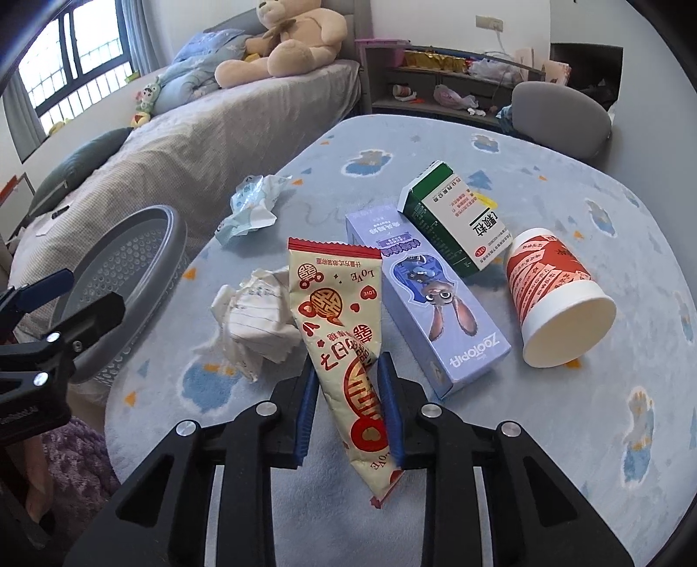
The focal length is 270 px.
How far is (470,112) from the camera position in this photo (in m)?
0.896

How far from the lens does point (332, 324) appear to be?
0.112 meters

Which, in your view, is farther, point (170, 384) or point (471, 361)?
point (170, 384)

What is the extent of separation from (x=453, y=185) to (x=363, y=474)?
18.5 cm

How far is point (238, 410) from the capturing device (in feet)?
0.495

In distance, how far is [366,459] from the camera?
0.310 ft

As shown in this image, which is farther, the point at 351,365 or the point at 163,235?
the point at 163,235

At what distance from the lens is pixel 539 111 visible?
49.4 centimetres

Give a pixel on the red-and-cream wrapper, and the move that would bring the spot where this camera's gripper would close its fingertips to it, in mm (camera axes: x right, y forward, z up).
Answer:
(340, 314), offset (-5, -10, 27)

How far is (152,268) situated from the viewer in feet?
0.651

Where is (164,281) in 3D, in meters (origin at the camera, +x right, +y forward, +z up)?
(-0.173, 0.207, 0.010)

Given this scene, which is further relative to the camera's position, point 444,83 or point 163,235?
point 444,83

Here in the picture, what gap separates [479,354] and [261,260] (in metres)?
0.191

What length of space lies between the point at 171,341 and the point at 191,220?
22.13 inches

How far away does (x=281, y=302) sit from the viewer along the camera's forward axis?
14.1 centimetres

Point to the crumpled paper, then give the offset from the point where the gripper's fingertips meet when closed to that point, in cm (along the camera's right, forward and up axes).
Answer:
(257, 314), offset (-4.8, 0.3, 2.5)

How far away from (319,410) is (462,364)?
0.086m

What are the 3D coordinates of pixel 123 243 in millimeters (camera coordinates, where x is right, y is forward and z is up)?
(-360, 307, 77)

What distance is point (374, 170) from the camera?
1.022ft
